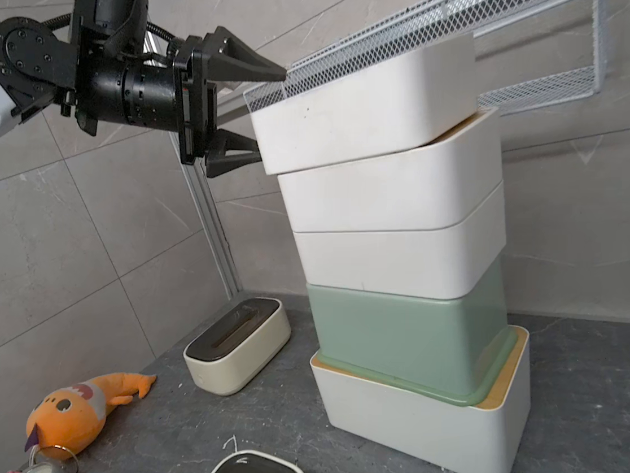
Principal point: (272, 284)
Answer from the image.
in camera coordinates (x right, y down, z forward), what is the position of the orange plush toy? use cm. [-29.8, 19.7, 58.8]
